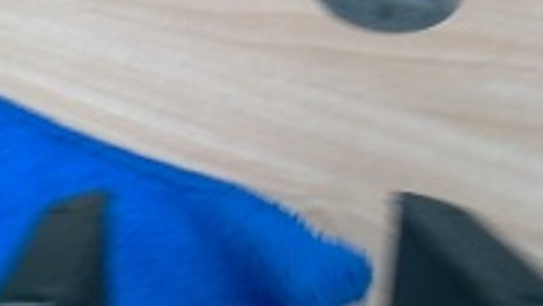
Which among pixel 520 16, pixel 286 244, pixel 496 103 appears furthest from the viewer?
pixel 520 16

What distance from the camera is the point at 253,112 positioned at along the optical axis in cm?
19.4

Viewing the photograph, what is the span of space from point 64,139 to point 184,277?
0.058m

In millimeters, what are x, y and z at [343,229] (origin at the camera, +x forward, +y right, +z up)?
(172, 18, -20)

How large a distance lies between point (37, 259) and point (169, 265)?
0.273ft

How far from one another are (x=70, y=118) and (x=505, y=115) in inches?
4.95

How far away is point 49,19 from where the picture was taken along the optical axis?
0.216m

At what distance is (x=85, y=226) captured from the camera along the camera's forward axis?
88mm

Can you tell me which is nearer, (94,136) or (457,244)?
(457,244)

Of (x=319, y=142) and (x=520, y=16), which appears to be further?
(x=520, y=16)

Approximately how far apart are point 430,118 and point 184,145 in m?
0.070

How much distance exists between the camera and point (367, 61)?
20.6 cm

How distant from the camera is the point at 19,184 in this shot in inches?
6.84

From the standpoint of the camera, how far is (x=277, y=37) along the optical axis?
212 mm

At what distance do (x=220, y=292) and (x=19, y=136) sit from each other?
0.256 feet

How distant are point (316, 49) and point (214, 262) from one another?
0.268ft

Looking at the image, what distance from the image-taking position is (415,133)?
190 mm

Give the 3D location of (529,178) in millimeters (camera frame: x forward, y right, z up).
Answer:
(182, 68, -7)

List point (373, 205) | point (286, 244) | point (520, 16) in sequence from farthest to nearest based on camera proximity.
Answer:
point (520, 16) → point (373, 205) → point (286, 244)

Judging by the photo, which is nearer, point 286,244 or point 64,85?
point 286,244

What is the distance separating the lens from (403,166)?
0.602 ft

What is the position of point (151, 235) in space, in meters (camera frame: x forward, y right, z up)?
(0.165, -0.031, -0.021)

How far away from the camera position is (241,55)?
8.15 inches
